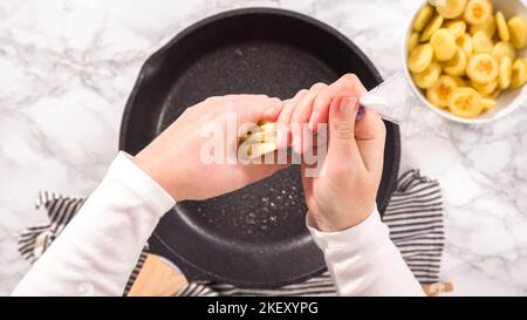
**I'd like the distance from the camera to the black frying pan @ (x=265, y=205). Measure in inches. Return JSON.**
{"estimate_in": 38.1}

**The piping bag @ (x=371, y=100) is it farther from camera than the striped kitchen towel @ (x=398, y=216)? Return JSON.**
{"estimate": false}

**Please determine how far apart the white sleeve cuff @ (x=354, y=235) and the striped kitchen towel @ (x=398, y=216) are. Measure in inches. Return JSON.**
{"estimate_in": 7.3}

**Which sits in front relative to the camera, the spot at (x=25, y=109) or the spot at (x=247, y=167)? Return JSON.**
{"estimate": "spot at (x=247, y=167)"}

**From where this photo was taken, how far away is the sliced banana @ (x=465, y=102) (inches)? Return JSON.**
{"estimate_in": 35.4}

